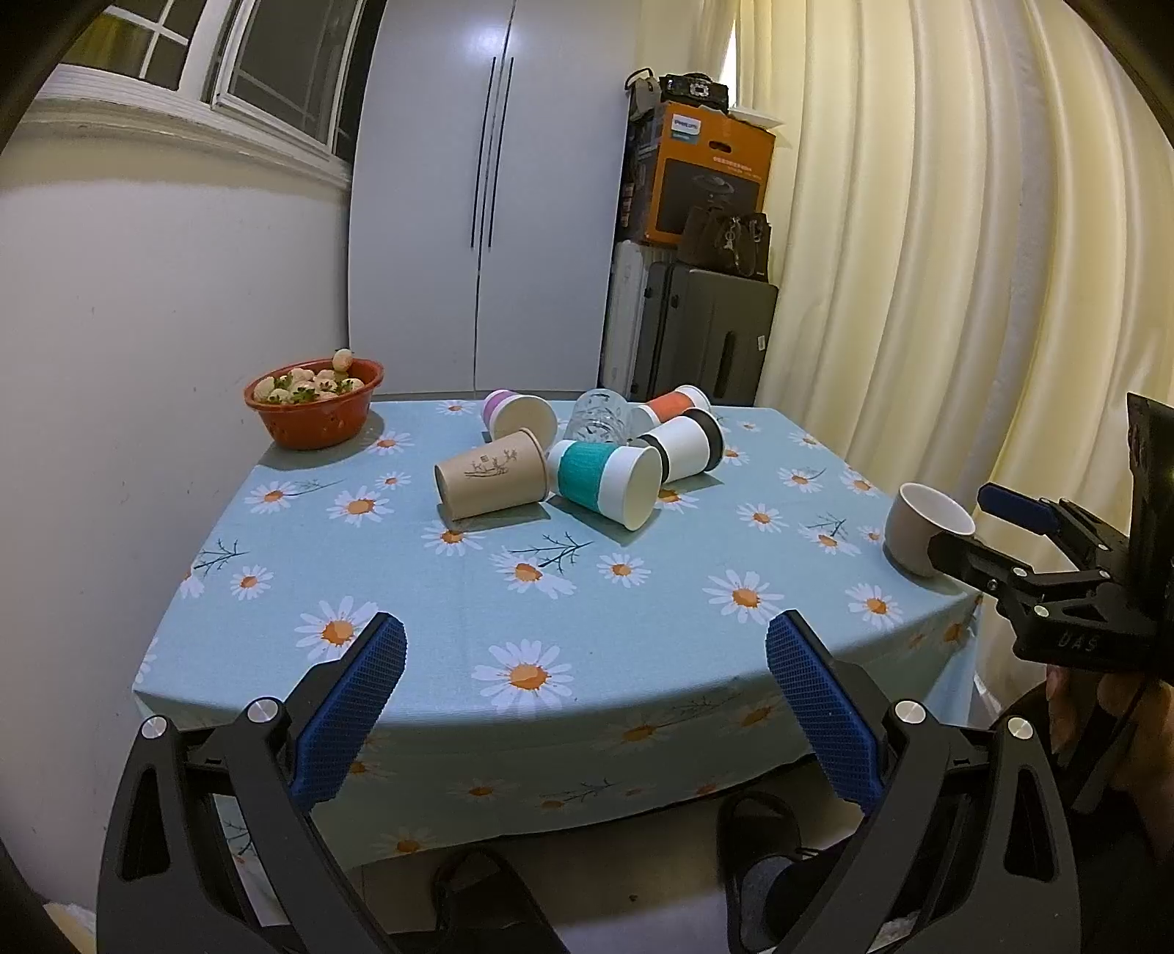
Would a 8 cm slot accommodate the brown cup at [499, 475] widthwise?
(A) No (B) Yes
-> (B)
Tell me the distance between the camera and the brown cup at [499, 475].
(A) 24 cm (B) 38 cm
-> (B)
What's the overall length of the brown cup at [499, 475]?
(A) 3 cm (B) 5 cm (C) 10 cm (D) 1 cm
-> (C)
